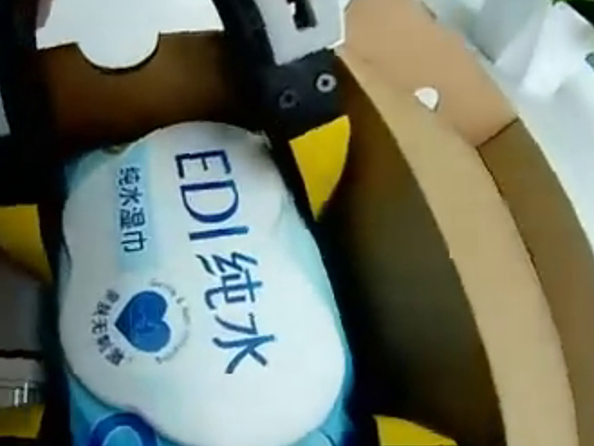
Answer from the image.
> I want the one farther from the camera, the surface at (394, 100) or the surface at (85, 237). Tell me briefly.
The surface at (394, 100), by depth.
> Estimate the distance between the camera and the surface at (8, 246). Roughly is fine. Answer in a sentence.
It's about 94mm away.
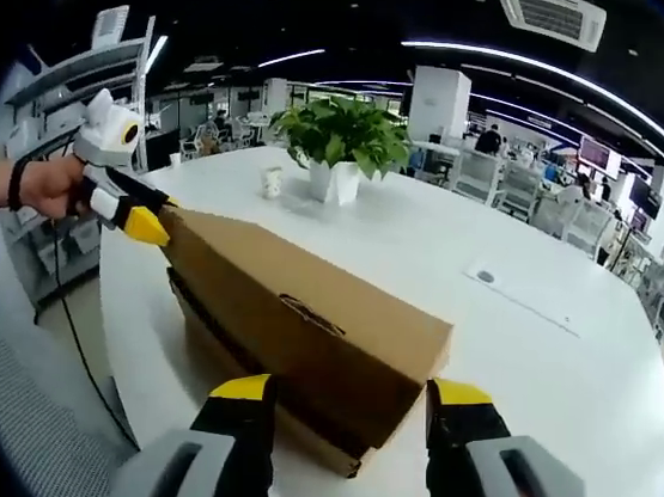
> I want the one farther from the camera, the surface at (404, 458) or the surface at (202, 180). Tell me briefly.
The surface at (202, 180), by depth.
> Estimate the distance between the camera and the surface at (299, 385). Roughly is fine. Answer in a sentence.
It's about 113mm away.
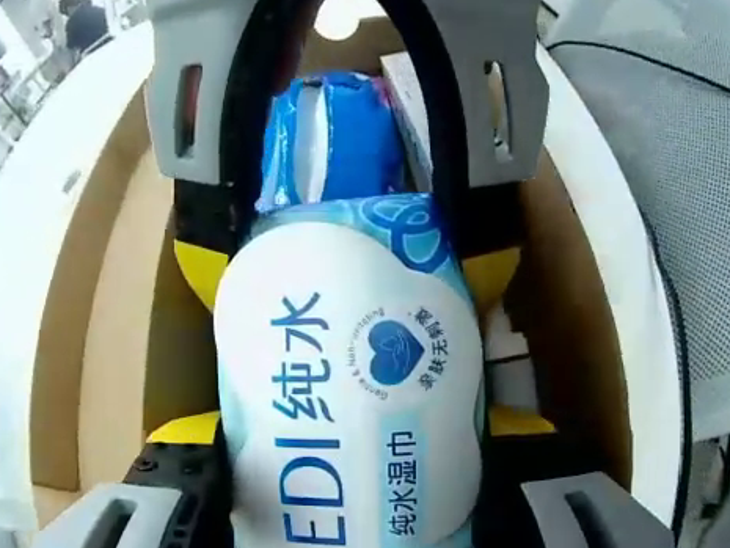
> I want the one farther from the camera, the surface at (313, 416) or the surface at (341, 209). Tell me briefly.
The surface at (341, 209), by depth.
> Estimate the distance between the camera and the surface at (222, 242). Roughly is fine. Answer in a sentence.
It's about 96mm away.
